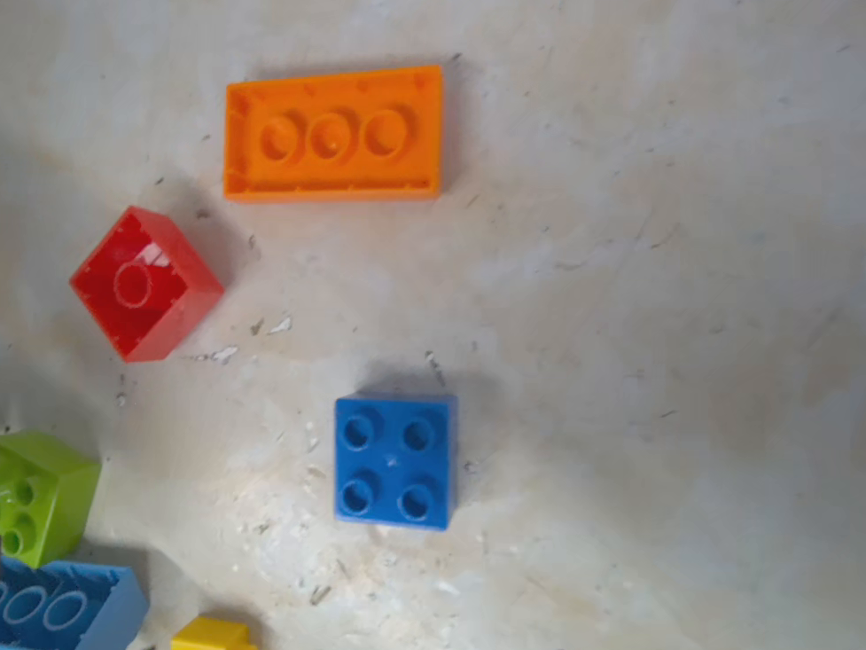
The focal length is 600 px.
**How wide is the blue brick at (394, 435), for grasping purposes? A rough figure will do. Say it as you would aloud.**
Thirty-two millimetres.

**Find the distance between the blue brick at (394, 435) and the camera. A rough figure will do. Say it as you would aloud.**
One hundred fifty-eight millimetres.

